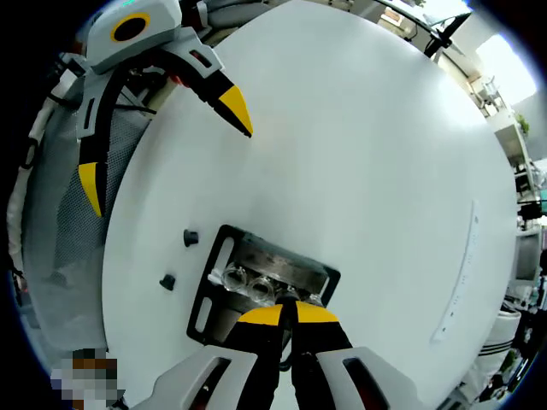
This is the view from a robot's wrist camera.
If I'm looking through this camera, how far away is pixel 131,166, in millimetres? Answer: 183mm
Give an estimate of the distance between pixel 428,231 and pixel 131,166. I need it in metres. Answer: 0.44m
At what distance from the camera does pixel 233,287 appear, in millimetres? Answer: 135mm
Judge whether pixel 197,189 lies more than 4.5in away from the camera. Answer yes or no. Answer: Yes
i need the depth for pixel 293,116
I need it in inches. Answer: 8in
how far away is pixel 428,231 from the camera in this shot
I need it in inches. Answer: 8in
